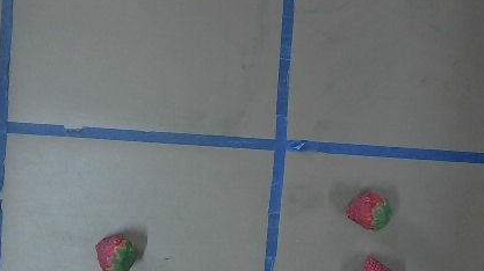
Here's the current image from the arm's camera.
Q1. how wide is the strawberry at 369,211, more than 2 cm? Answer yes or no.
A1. Yes

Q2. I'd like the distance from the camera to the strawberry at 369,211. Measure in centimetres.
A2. 45.8 cm

